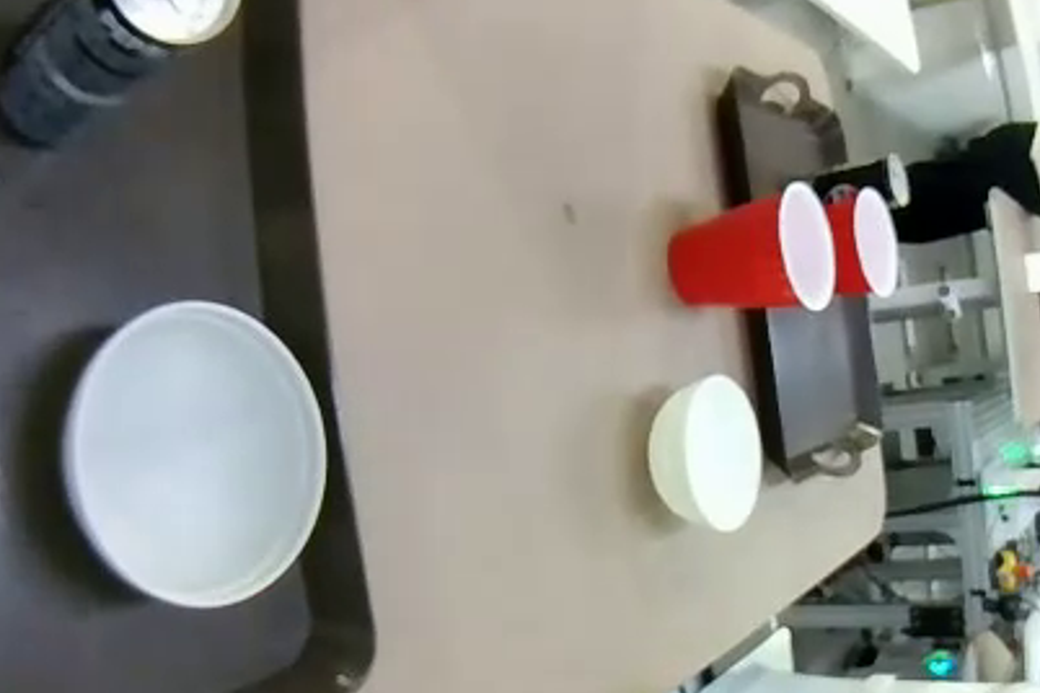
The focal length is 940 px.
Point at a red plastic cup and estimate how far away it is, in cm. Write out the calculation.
Pixel: (761, 252)
Edge pixels: (671, 246), (831, 246)
Span in pixels = 831 - 671 = 160 px
True span ≈ 13.0 cm
Depth = focal length × true span / span in pixels = 940 × 13.0 / 160 = 76.4 cm
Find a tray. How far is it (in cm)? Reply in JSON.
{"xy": [3, 663], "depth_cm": 29.1}
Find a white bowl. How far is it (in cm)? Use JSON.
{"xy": [192, 433], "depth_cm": 36.2}
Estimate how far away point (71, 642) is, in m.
0.32
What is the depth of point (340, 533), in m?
0.42
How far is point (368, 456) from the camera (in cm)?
47.6
